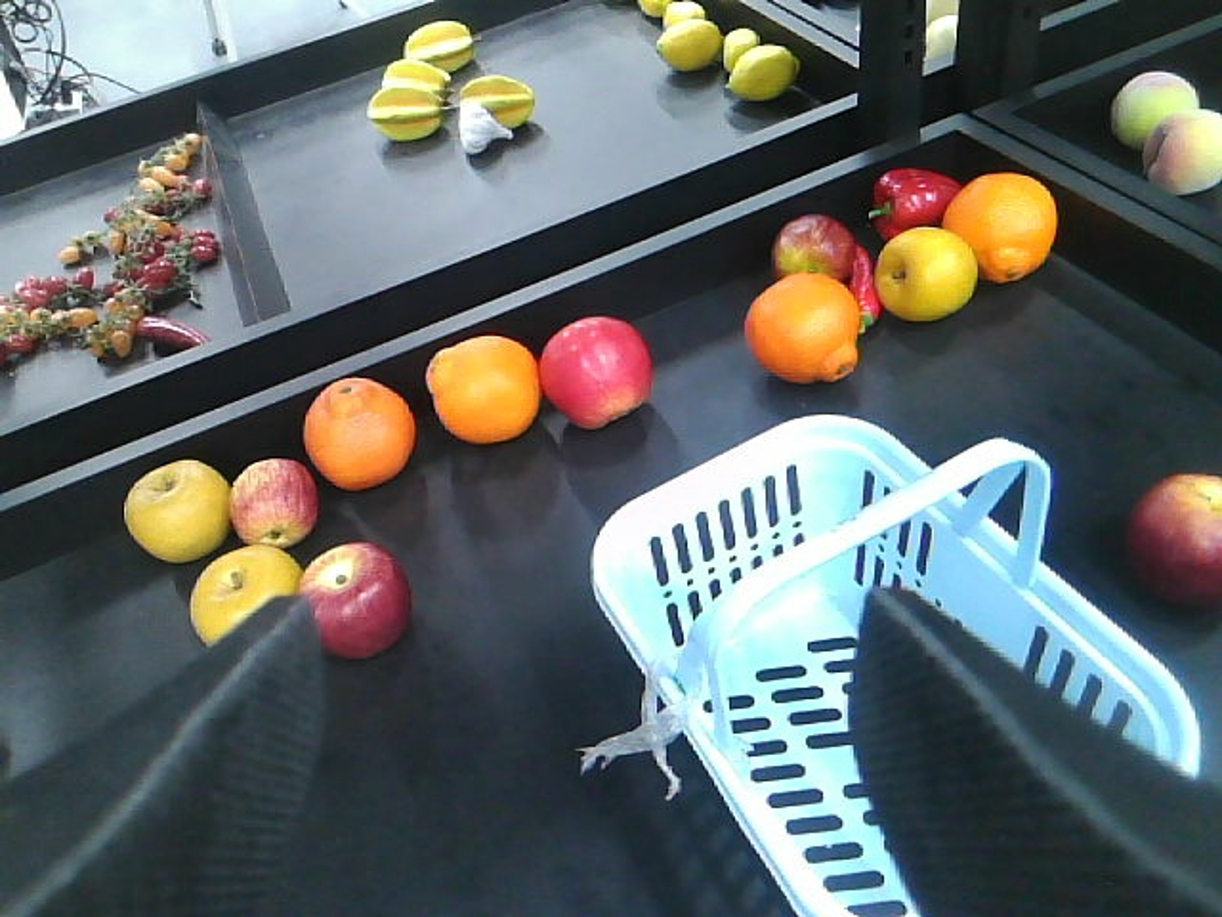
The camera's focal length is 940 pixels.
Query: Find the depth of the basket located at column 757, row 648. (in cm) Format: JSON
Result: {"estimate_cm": 63.4}
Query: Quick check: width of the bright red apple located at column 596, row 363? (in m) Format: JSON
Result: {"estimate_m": 0.093}
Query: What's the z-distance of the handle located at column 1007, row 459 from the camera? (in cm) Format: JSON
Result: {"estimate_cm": 40.3}
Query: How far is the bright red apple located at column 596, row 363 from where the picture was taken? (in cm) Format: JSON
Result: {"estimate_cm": 75.8}
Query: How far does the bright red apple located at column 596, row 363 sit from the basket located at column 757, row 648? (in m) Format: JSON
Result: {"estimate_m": 0.257}
